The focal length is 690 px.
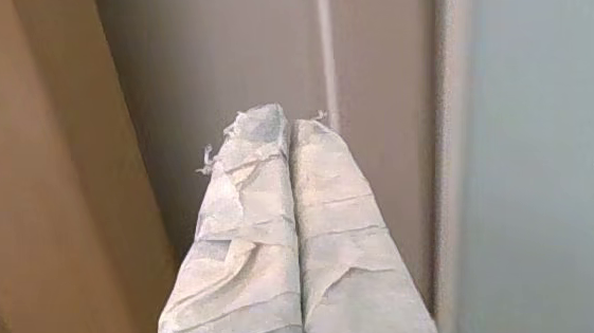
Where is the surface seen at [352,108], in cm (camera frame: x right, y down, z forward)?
(3.1, -3.5, 41.6)

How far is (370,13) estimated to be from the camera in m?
0.374

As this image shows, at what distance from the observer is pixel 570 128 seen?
0.360m

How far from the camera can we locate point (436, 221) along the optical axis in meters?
0.438

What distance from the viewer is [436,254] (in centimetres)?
45.2

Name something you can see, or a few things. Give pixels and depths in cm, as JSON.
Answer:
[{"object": "beige wardrobe side post", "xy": [374, 4], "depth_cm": 37.1}]

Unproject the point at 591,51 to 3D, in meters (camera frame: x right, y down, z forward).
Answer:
(0.134, -0.054, 0.335)

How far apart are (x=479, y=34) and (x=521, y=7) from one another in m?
0.025

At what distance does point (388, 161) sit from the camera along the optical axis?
0.428 metres

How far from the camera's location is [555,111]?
1.183 ft

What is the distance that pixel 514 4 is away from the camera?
0.341 meters

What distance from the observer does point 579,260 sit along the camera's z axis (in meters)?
0.400

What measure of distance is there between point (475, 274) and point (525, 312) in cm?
3.7
